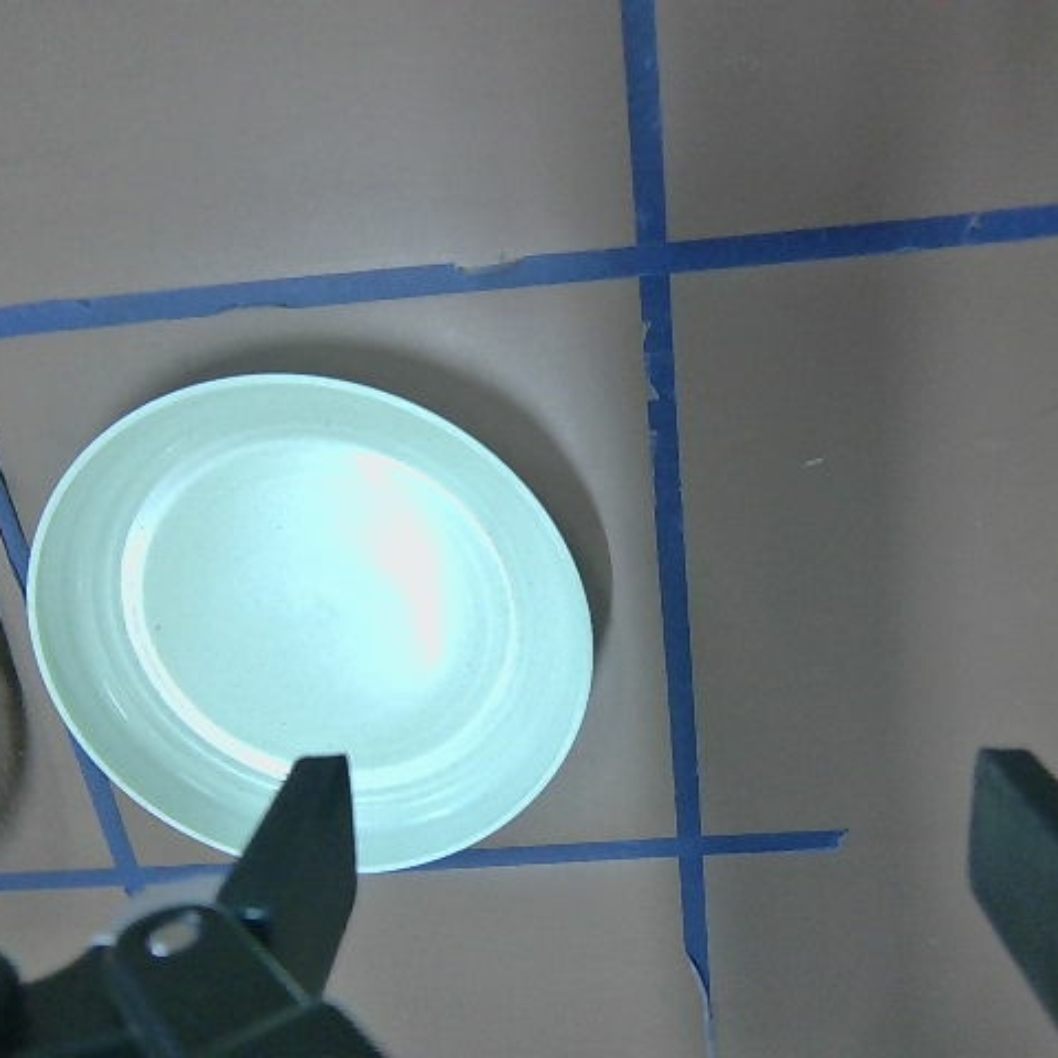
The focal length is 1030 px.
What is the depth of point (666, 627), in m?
0.38
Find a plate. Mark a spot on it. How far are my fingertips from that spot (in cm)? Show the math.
Where the fingertips would meet: at (659, 777), depth ≈ 15.9 cm
Plate: at (287, 567), depth ≈ 36.8 cm
Forward = object depth - fingertip depth = 36.8 - 15.9 = 20.9 cm
Right of the fingertips ≈ -11.8 cm
Down from the fingertips ≈ -2.4 cm
Distance = sqrt(forward^2 + right^2 + down^2) = sqrt(20.9^2 + (-11.8)^2 + (-2.4)^2) = 24.1 cm
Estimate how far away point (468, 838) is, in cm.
38.8
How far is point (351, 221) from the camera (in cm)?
32.4
